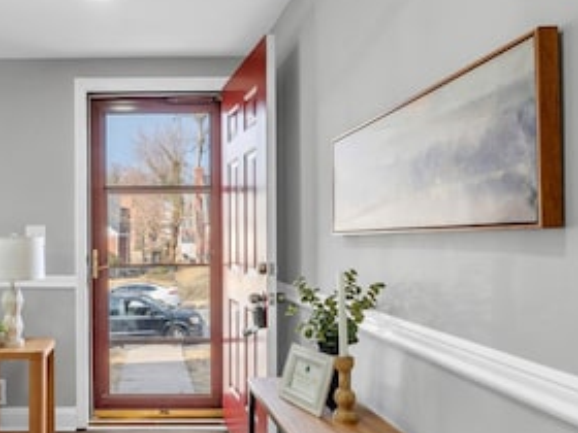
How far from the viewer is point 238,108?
3.46 metres

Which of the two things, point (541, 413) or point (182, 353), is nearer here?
point (541, 413)

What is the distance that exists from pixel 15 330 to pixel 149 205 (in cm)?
124

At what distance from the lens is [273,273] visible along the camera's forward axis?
295cm

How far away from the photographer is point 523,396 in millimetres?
1258

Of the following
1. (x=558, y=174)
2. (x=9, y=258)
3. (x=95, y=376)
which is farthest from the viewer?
(x=95, y=376)

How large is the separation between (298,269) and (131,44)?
1685 mm

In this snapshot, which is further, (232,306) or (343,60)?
(232,306)

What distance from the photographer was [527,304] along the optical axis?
4.21ft

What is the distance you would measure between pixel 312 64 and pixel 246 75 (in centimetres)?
63

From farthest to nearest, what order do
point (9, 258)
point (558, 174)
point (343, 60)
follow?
1. point (9, 258)
2. point (343, 60)
3. point (558, 174)

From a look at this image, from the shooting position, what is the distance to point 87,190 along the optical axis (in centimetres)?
377

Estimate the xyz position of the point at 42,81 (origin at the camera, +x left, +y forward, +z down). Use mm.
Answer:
(1568, 3728, -869)

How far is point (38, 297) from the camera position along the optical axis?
12.0 ft

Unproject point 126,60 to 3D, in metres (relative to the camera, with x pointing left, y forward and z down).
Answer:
(1.04, 3.85, -1.00)

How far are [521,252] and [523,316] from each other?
12 cm

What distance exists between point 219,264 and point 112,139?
1.11 metres

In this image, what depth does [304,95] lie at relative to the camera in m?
2.87

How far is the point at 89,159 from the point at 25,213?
1.80 ft

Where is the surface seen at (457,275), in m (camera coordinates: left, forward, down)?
(-0.36, 1.53, 0.14)

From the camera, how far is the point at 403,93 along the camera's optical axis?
6.02ft

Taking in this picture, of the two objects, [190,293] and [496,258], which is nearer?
[496,258]

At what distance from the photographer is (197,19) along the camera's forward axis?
10.7ft
